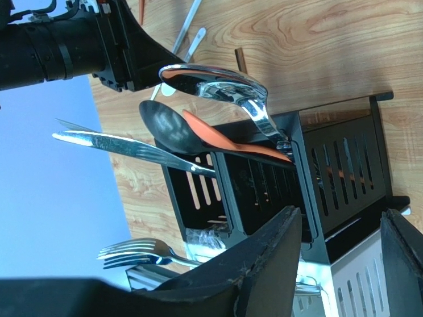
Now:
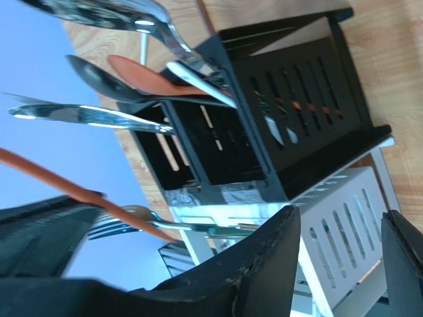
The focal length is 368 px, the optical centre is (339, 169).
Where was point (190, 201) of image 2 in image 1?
[214, 243]
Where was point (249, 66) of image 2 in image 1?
[313, 139]
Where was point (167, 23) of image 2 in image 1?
[263, 101]
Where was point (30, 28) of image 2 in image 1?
hidden
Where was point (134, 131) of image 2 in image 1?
[167, 167]
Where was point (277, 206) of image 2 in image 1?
[316, 267]
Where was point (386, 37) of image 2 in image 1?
[420, 122]
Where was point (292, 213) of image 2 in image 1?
on the gripper
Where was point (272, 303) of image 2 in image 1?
on the gripper
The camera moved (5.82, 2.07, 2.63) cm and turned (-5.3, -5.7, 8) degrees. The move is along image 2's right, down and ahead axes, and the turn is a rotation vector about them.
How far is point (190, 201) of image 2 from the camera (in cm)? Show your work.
Match in image 1: (214, 243)
Lens distortion: small
With the camera's turn undone = (214, 243) rotated by (5.3, 5.7, -8) degrees = (264, 220)
Disparity in x = 264 − 190 = 74 px
Pixels from centre = 264 − 339 = -75 px
Depth = (focal length × move right − pixels from centre × move ahead) ÷ disparity = (368 × 5.82 − (-75) × 2.63) ÷ 74 = (2141.76 − (-197.25)) ÷ 74 = 2339.01 ÷ 74 = 31.6 cm
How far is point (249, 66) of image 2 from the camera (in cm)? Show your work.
Match in image 1: (313, 139)
Lens distortion: small
With the camera's turn undone = (313, 139) rotated by (5.3, 5.7, -8) degrees = (343, 106)
Disparity in x = 343 − 249 = 94 px
Pixels from centre = 343 − 339 = 4 px
Depth = (focal length × move right − pixels from centre × move ahead) ÷ disparity = (368 × 5.82 − 4 × 2.63) ÷ 94 = (2141.76 − 10.52) ÷ 94 = 2131.24 ÷ 94 = 22.7 cm
